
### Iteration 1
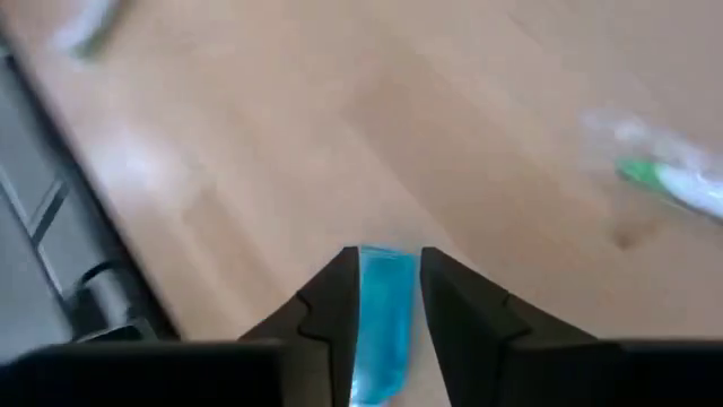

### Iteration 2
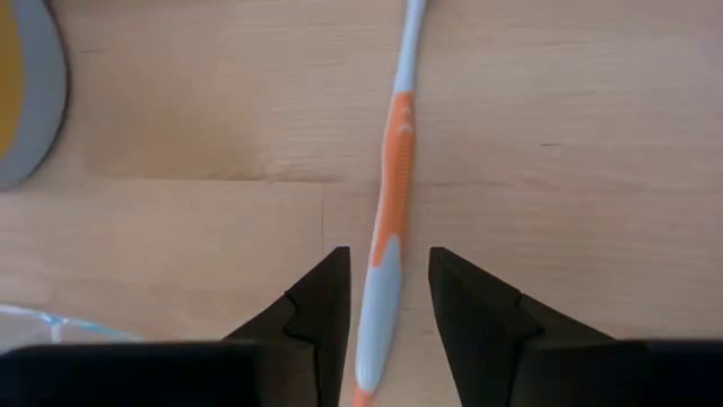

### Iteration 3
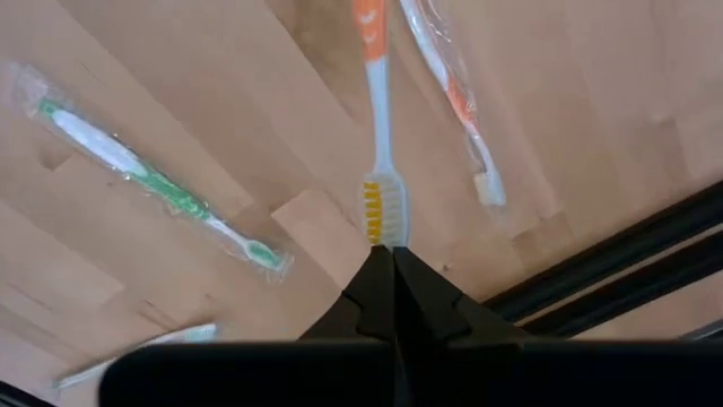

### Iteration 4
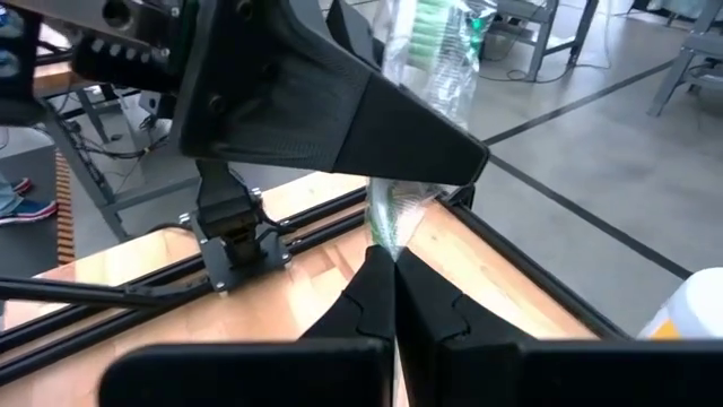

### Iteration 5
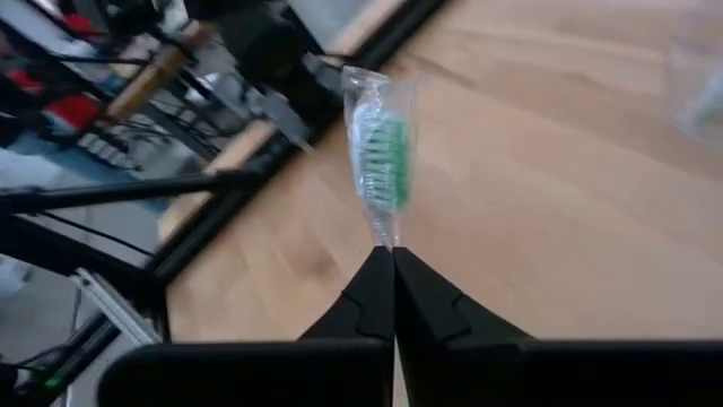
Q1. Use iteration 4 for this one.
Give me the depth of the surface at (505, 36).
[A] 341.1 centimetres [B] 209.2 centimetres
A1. [A] 341.1 centimetres

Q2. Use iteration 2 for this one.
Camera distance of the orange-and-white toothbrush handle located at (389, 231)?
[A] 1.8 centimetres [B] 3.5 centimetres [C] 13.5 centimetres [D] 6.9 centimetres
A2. [C] 13.5 centimetres

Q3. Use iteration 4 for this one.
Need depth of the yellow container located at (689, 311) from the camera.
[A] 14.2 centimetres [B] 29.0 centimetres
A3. [B] 29.0 centimetres

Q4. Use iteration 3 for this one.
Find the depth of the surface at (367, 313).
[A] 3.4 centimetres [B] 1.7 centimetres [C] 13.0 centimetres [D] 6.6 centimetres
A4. [D] 6.6 centimetres

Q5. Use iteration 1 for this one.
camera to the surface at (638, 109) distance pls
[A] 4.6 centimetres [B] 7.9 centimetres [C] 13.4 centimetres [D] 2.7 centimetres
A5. [C] 13.4 centimetres

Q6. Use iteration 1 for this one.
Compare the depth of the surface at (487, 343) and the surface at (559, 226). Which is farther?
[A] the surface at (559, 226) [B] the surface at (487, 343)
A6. [A] the surface at (559, 226)

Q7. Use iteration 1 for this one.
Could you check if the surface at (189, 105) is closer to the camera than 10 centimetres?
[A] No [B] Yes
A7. [A] No

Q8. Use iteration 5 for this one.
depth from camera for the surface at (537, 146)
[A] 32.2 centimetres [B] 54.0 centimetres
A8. [A] 32.2 centimetres

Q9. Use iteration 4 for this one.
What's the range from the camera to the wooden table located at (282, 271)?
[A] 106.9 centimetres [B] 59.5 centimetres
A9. [B] 59.5 centimetres

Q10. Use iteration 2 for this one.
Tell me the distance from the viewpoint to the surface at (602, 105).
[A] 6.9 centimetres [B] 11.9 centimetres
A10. [B] 11.9 centimetres

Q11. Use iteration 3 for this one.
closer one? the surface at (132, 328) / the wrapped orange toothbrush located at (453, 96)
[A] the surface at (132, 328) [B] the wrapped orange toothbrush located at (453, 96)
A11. [B] the wrapped orange toothbrush located at (453, 96)

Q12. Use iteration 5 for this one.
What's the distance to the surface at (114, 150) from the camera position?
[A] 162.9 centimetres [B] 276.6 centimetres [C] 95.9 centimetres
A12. [A] 162.9 centimetres

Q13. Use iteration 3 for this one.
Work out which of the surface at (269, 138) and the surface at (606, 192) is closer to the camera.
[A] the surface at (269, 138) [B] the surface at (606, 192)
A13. [A] the surface at (269, 138)

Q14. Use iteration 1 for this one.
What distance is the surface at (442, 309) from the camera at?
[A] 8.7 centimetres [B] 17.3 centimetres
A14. [A] 8.7 centimetres

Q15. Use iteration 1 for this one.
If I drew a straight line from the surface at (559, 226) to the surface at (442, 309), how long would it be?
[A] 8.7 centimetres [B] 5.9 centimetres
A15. [A] 8.7 centimetres

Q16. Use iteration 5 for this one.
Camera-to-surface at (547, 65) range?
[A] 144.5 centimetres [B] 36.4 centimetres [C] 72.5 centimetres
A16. [B] 36.4 centimetres

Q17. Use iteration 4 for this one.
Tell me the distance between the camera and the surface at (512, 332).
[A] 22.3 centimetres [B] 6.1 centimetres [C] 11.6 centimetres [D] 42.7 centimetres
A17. [B] 6.1 centimetres

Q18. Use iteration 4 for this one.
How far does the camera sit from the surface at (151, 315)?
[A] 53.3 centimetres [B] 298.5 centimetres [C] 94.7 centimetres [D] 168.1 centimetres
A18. [A] 53.3 centimetres

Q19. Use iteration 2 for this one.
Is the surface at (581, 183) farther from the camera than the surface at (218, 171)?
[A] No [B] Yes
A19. [A] No

